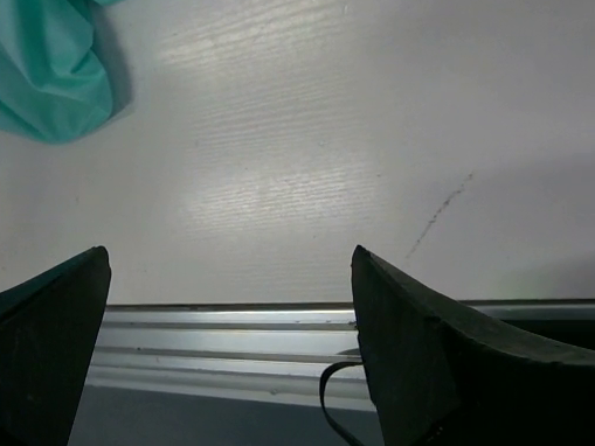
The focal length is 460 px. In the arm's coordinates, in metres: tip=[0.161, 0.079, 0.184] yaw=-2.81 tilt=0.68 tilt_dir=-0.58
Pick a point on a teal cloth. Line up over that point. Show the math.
Teal cloth: pixel (30, 72)
Going straight down, the gripper lands at: (361, 145)
Gap right in the image ≈ -0.230 m
Gap up in the image ≈ 0.042 m
Image right, in the arm's axes = (cos(yaw), sin(yaw)) = (cos(-2.81), sin(-2.81)) = (-0.946, -0.326)
Image up, in the arm's axes = (-sin(yaw), cos(yaw)) = (0.326, -0.946)
Move = gap right · image right + gap up · image up = -0.230 · (-0.946, -0.326) + 0.042 · (0.326, -0.946) = (0.231, 0.035) m
Target = tip + move = (0.161, 0.079) + (0.231, 0.035) = (0.392, 0.114) m
Length of the move = √(0.231² + 0.035²) = 0.234 m
Lined up before the move (within 0.02 m)? 0.234 ≥ 0.02, so no
